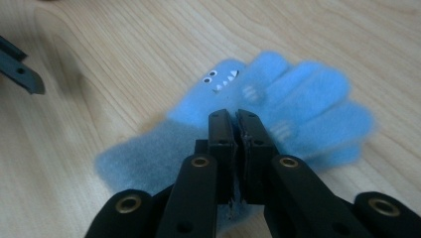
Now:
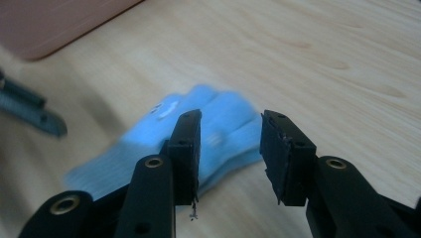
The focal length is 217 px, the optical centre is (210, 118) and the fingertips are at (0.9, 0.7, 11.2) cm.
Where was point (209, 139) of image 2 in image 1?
[276, 130]
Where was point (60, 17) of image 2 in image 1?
out of view
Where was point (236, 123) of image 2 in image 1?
[315, 110]
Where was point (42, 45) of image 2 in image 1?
out of view
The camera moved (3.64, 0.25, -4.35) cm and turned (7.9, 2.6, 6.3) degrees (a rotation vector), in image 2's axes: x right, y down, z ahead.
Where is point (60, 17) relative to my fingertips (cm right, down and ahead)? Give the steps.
In image 1: out of view, so can't triangulate
Estimated depth ≈ 21.8 cm
Right of the camera ≈ -15.3 cm
Down from the camera ≈ -10.3 cm
From the fingertips = (right, down, depth) - fingertips = (-15.3, -10.3, 21.8) - (0.9, 0.7, 11.2) = (-16.2, -11.0, 10.6) cm
Is that point where the fingertips would close? no
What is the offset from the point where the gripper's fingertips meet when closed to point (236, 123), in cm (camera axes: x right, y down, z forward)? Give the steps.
In image 1: (315, 110)
Lens distortion: small
With the camera's turn undone = (315, 110) rotated by (-7.9, -2.6, -6.3) degrees = (303, 129)
Parallax in x = 303 - 236 = 67 px
Pixels from centre = 303 - 210 = 93 px
Depth = (focal length · move right - pixels from centre · move ahead) / parallax = (217 · 3.64 - 93 · (-4.35)) / 67 = (789.88 - (-404.55)) / 67 = 1194.43 / 67 = 17.8 cm
Right of the camera = (x - centre x) · depth / focal length = (236 - 210) · 17.8 / 217 = 2.1 cm
Down from the camera = (y - centre y) · depth / focal length = (123 - 118) · 17.8 / 217 = 0.4 cm
From the fingertips = (right, down, depth) - fingertips = (2.1, 0.4, 17.8) - (0.9, 0.7, 11.2) = (1.2, -0.3, 6.6) cm
Is that point where the fingertips would close? no
